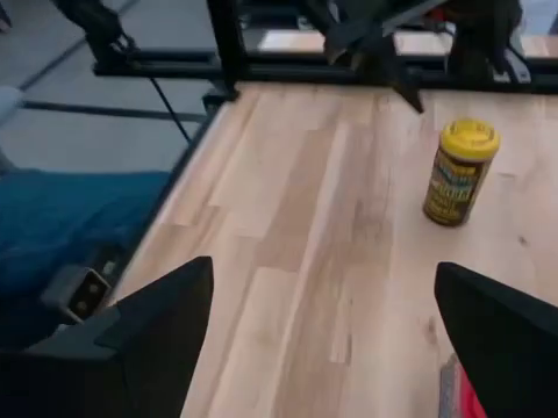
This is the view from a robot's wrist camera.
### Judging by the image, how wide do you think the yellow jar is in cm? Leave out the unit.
4.8

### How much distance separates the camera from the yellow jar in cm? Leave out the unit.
34.2

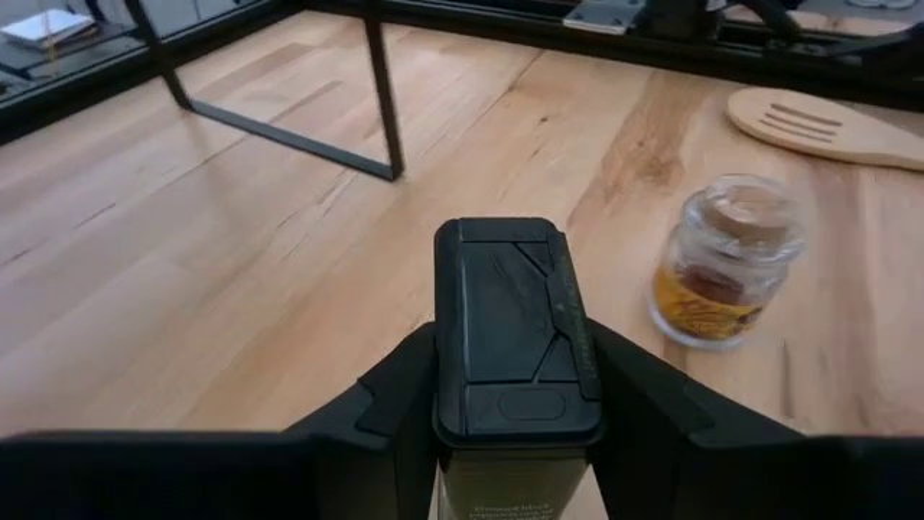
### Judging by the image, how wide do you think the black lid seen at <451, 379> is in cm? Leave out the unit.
2.9

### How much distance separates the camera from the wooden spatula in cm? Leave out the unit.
29.3

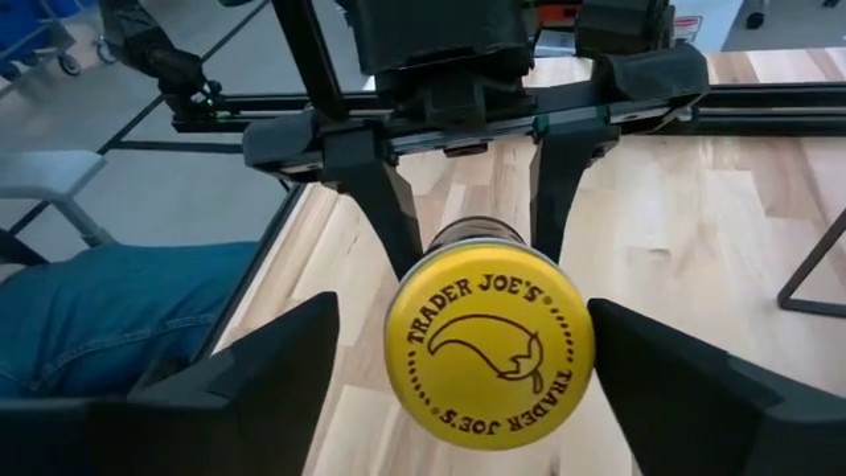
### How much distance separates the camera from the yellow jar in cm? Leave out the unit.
9.4

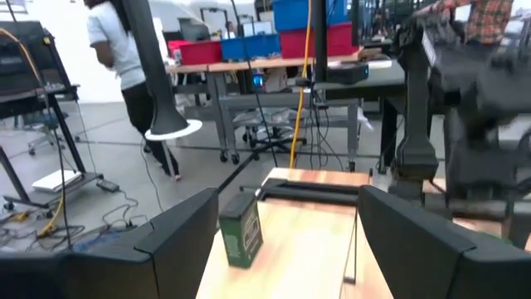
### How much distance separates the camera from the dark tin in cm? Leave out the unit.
32.3

